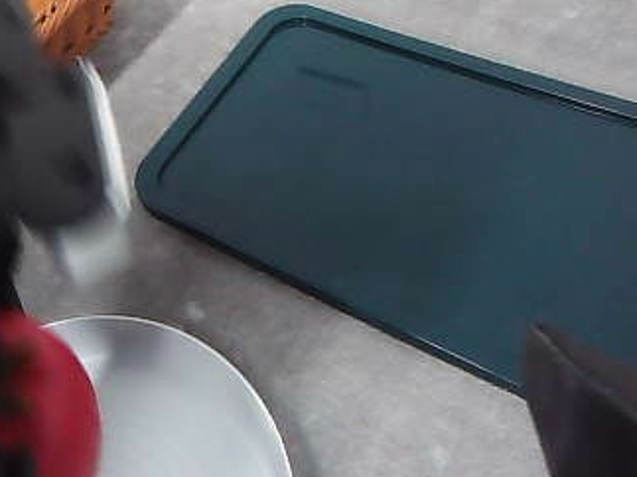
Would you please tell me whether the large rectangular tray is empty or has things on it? The part of the tray in view is empty.
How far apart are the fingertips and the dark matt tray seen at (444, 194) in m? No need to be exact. around 0.33 metres
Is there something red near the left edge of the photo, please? Yes, there is a rounded red object near the lower left edge.
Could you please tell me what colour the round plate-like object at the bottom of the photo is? It is a pale grey-white.
